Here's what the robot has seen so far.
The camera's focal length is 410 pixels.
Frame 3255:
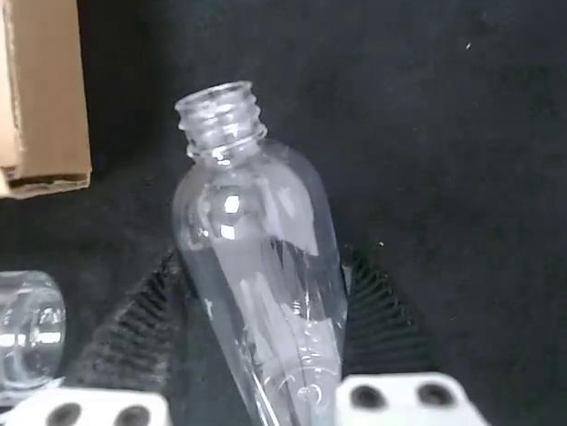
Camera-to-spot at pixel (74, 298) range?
154 mm
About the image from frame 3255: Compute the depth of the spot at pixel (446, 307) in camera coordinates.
161 mm
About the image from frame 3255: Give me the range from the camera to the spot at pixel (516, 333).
164 mm
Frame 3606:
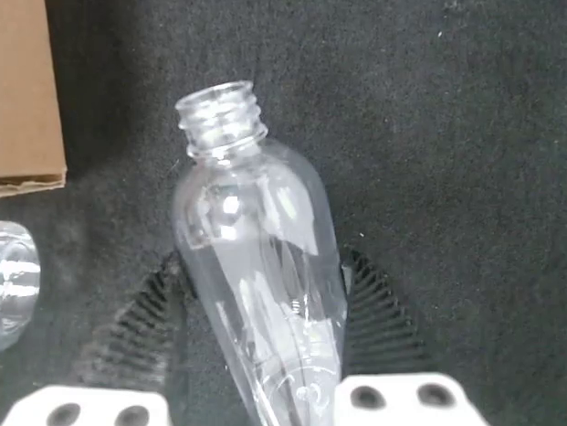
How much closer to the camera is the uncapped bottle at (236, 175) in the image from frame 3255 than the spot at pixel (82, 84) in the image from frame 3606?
29 mm
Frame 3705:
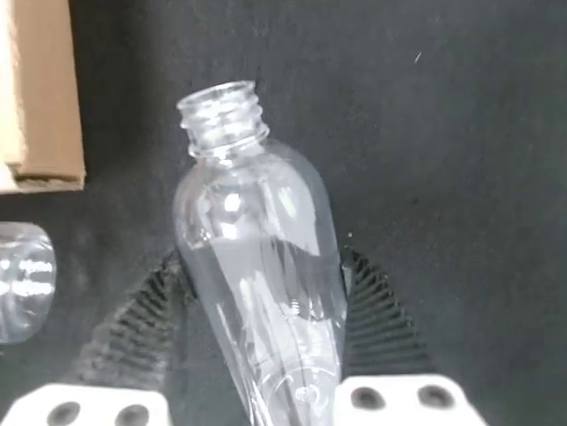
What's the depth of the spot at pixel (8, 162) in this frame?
112 mm
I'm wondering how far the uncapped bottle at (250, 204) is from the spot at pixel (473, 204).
106 mm
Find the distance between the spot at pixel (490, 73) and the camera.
172 mm
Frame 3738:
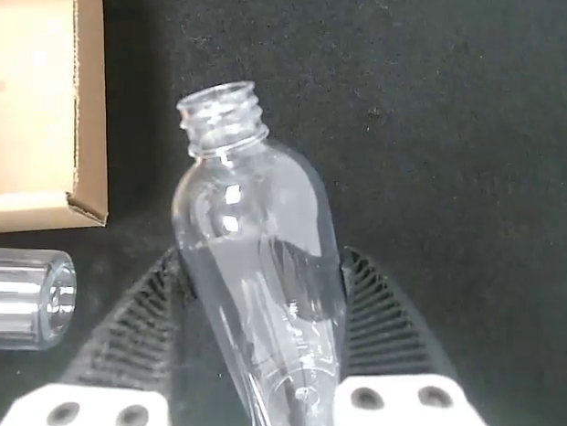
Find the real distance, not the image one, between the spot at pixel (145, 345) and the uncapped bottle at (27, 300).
97 mm
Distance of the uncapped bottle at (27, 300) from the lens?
161 mm
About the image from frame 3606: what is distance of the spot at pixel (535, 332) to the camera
164 mm
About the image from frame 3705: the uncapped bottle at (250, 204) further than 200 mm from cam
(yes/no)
no
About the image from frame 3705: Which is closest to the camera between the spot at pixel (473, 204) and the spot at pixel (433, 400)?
the spot at pixel (433, 400)
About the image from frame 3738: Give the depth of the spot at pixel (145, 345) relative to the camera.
94 mm
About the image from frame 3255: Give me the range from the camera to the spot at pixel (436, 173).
155 mm
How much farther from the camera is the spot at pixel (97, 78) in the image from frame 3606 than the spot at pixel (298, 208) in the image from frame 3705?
23 mm
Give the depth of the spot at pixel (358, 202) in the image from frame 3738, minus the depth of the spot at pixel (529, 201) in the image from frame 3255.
61 mm
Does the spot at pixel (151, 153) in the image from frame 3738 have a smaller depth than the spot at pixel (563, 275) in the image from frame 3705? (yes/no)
no
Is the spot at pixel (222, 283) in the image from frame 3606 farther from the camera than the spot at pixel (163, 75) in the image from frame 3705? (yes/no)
no
